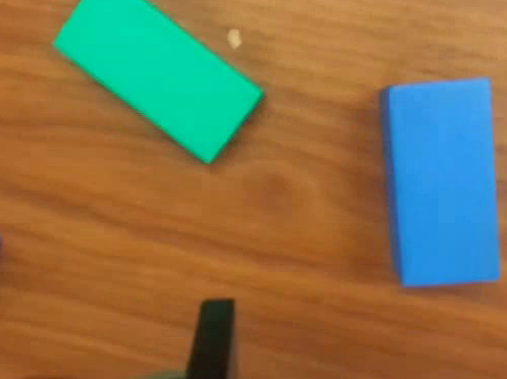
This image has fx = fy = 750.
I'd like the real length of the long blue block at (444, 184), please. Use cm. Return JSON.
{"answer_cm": 6.0}
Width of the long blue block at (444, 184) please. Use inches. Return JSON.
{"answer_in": 1.2}
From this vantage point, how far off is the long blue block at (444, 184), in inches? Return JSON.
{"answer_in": 8.6}
